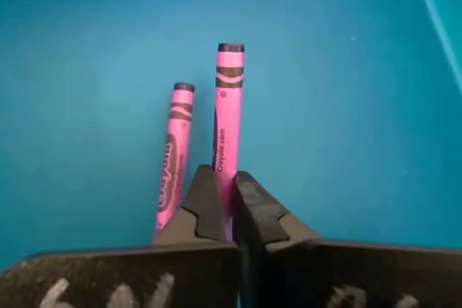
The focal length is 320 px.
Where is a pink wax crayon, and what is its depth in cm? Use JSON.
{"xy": [223, 117], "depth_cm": 10.3}
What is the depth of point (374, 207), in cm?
14.1
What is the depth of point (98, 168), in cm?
13.4
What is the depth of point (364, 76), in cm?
15.3
